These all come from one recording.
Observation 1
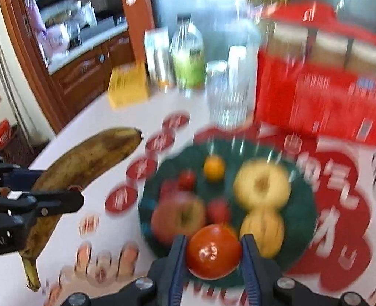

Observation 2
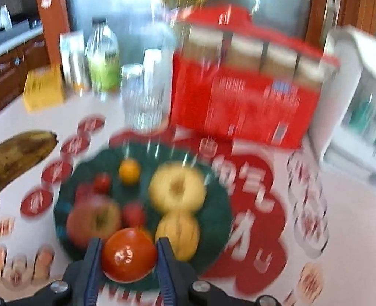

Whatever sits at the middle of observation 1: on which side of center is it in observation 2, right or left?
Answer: left
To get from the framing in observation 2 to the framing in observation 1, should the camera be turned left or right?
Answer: left
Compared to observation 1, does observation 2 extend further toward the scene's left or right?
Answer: right
